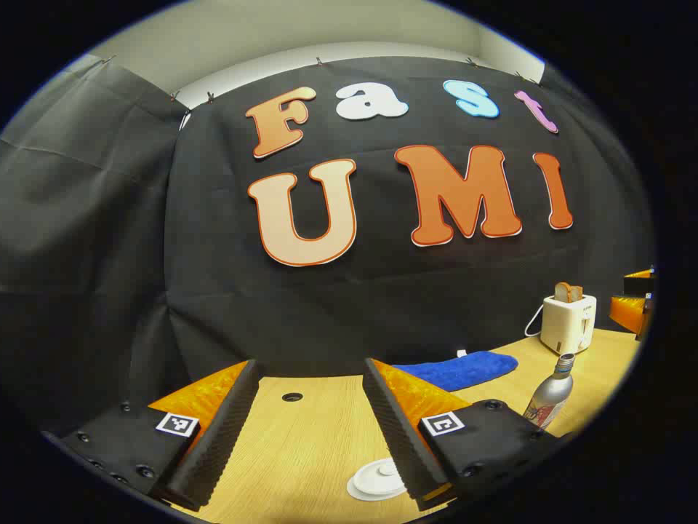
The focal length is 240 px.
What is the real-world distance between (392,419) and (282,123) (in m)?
0.883

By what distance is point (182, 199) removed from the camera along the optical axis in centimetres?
60.1

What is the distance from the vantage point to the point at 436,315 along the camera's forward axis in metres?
0.621

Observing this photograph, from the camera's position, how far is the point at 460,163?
0.586 metres

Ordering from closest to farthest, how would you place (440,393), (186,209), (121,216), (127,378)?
(440,393)
(127,378)
(121,216)
(186,209)

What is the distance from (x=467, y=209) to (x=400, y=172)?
0.729 feet

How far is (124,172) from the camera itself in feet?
1.295

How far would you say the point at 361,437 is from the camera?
32.2 centimetres

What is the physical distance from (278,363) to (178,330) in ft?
1.137

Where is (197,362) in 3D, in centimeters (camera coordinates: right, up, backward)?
(-47.4, -37.7, -56.9)

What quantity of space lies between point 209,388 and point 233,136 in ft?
2.881

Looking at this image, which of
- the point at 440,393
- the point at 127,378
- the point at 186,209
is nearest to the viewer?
the point at 440,393

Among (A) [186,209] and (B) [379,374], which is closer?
(B) [379,374]

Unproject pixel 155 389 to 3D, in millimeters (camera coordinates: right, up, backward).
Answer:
(-530, -425, -392)

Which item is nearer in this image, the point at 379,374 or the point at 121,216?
the point at 379,374

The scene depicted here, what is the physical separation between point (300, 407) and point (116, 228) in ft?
2.374

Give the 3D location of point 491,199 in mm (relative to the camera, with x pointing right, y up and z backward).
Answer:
(431, 204, -576)

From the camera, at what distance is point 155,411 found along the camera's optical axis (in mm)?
51

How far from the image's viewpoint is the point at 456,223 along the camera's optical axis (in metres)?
0.594

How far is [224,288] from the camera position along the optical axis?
2.052 feet

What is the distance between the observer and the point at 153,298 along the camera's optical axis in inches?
19.34

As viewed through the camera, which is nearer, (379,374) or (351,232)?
(379,374)

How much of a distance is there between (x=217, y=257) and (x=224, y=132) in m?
0.546
